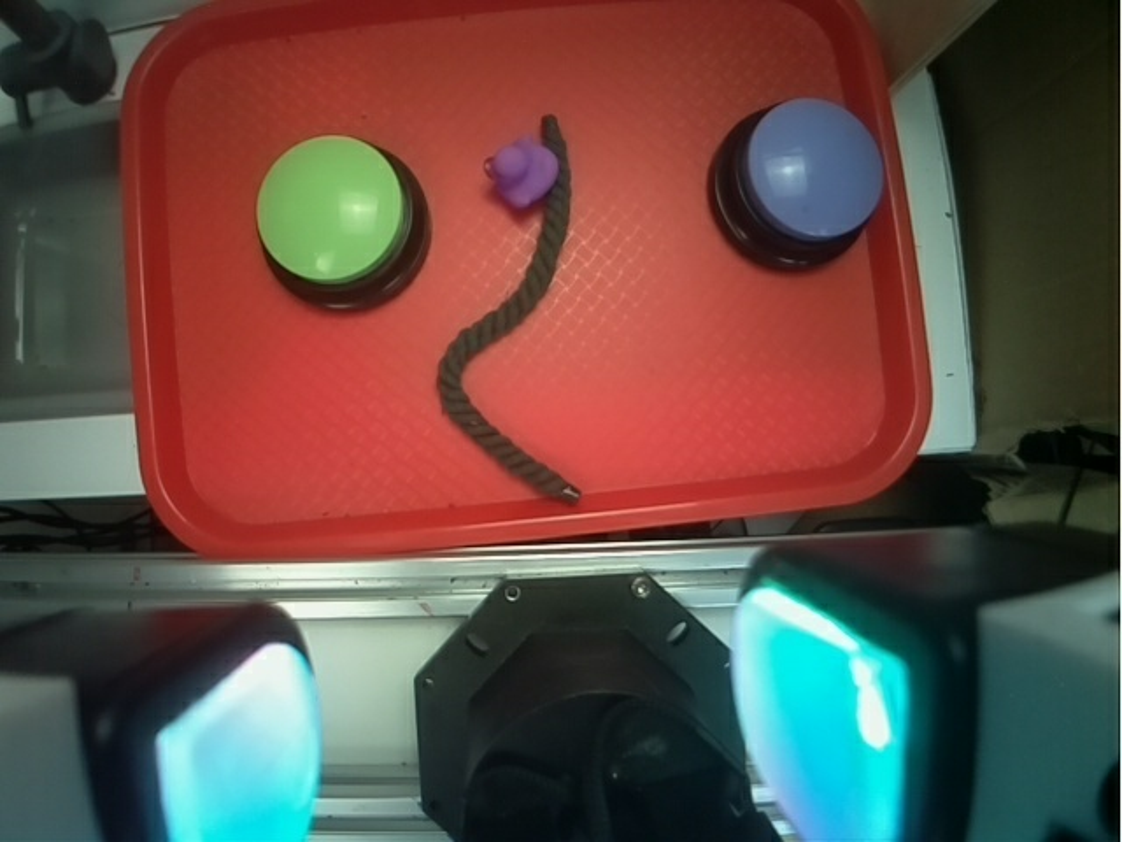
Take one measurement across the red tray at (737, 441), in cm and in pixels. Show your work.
True span: about 41.1 cm
Opposite edges: (129, 287), (911, 244)
Apparent span = sqrt((911 - 129)^2 + (287 - 244)^2) = 783 px
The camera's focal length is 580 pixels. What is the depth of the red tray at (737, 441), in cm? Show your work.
Distance = focal length * true span / apparent span = 580 * 41.1 / 783 = 30.4 cm
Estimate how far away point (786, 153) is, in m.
0.273
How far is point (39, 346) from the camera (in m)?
0.298
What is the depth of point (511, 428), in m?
0.299
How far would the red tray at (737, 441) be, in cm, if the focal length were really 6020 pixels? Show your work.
Distance = focal length * true span / apparent span = 6020 * 41.1 / 783 = 316.0 cm
